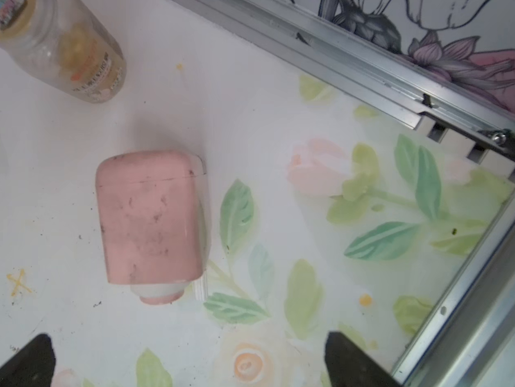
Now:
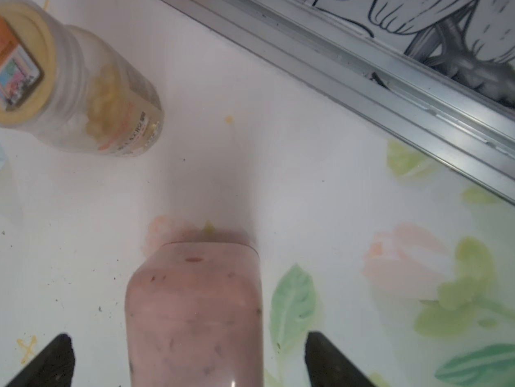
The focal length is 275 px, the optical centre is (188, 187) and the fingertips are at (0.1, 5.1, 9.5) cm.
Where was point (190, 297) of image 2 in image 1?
[142, 164]
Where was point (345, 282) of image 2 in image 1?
[275, 189]
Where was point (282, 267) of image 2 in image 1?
[226, 183]
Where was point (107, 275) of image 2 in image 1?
[85, 208]
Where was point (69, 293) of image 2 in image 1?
[51, 227]
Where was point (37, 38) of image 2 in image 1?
out of view
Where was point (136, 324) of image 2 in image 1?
[104, 192]
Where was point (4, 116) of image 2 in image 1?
out of view
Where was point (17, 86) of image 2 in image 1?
[8, 10]
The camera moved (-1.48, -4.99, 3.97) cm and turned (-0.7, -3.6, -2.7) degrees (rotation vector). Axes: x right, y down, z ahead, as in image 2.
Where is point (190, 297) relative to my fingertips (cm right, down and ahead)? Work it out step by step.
In image 1: (142, 164)
Lens distortion: small, but non-square pixels can throw off triangulation
Estimated depth ≈ 10.0 cm
Right of the camera ≈ 0.1 cm
Down from the camera ≈ 3.7 cm
From the fingertips = (right, down, depth) − fingertips = (0.1, 3.7, 10.0) − (0.1, 5.1, 9.5) = (0.0, -1.4, 0.5) cm
Between the fingers? maybe
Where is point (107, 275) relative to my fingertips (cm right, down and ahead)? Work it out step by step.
In image 1: (85, 208)
Lens distortion: small
Corrected for the turn = (85, 208) rotated by (0.7, 3.6, 2.7) degrees = (104, 200)
Disparity in y = 200 − 275 = -75 px
Pixels from centre = 200 − 187 = 13 px
Depth = (focal length × move down − pixels from centre × move ahead) ÷ disparity = (275 × (-4.99) − 13 × 3.97) ÷ (-75) = (-1372.25 − 51.61) ÷ (-75) = -1423.86 ÷ (-75) = 19.0 cm
Right of the camera ≈ -5.5 cm
Down from the camera ≈ 5.7 cm
From the fingertips = (right, down, depth) − fingertips = (-5.5, 5.7, 19.0) − (0.1, 5.1, 9.5) = (-5.6, 0.6, 9.5) cm
Between the fingers? no
